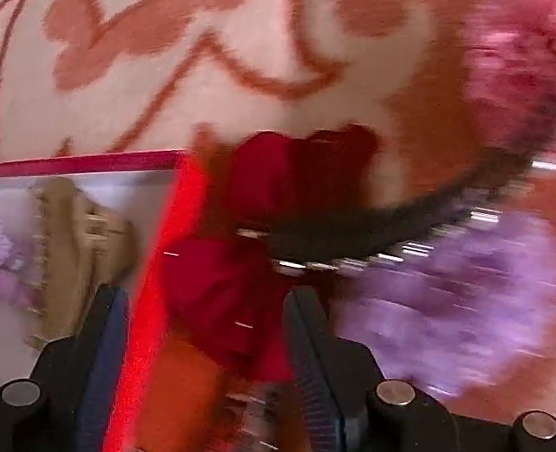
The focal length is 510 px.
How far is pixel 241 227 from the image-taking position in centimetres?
24.3

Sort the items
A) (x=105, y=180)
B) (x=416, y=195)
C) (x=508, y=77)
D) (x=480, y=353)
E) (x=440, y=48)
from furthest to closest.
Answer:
(x=105, y=180), (x=440, y=48), (x=416, y=195), (x=508, y=77), (x=480, y=353)

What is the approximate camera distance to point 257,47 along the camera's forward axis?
31.0 centimetres

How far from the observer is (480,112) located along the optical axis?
0.195m

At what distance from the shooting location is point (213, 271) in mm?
229

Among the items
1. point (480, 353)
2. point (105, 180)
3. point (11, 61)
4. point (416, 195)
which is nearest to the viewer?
point (480, 353)

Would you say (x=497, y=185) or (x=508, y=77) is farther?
(x=508, y=77)

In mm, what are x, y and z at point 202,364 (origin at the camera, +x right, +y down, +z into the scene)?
(-34, 66, 230)

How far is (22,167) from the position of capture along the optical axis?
0.998 feet

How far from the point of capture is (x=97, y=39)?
37.3cm

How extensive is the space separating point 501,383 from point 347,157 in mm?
125

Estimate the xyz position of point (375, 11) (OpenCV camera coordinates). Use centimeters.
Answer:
(6.2, -12.5, 27.8)

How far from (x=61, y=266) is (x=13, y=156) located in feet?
0.582

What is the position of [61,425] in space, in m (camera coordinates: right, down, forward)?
(-0.034, 0.034, 0.073)

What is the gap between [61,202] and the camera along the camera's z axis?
0.267 metres

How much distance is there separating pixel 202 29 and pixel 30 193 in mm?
165

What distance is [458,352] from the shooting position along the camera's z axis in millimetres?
151

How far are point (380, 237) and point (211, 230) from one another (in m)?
0.105

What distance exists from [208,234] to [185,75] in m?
0.122

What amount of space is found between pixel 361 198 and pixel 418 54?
87mm

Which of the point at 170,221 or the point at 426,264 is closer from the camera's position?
the point at 426,264

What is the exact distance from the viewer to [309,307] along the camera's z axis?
10.9 cm

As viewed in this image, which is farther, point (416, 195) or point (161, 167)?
point (161, 167)
